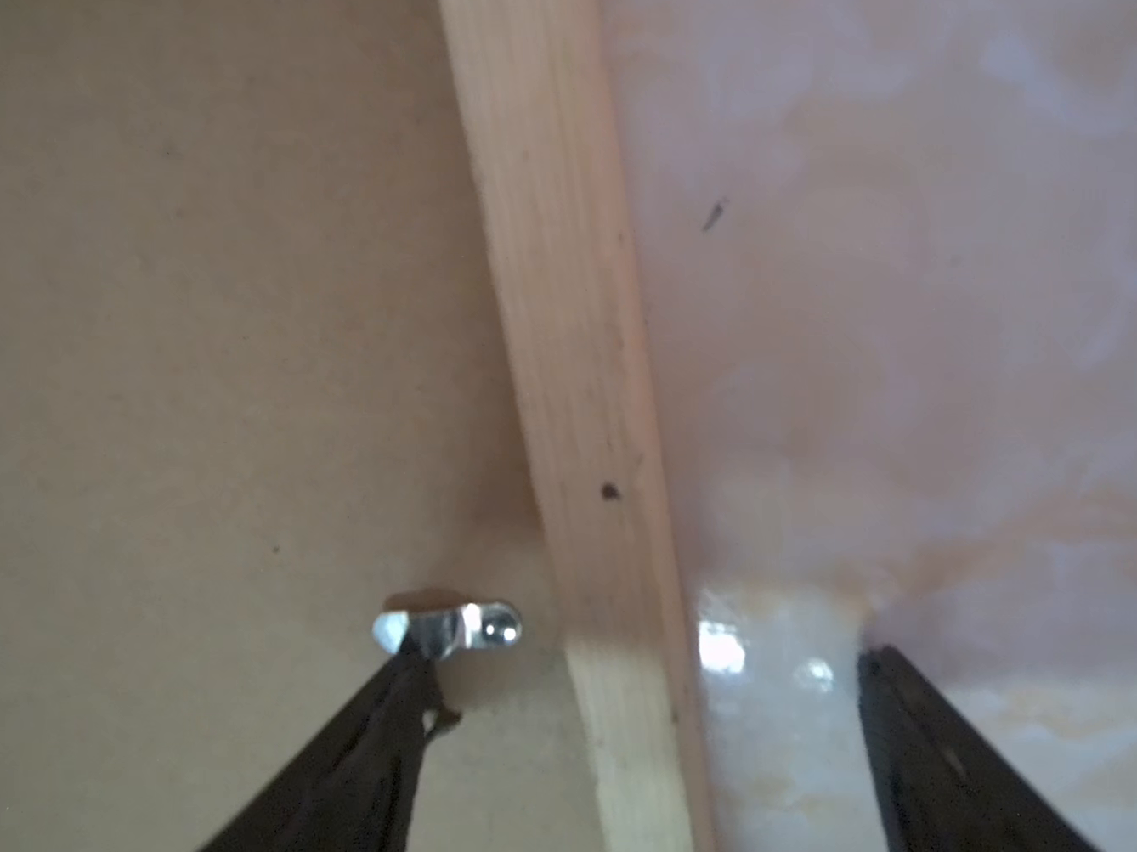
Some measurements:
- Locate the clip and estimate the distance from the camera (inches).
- <448, 630>, 4.1 in
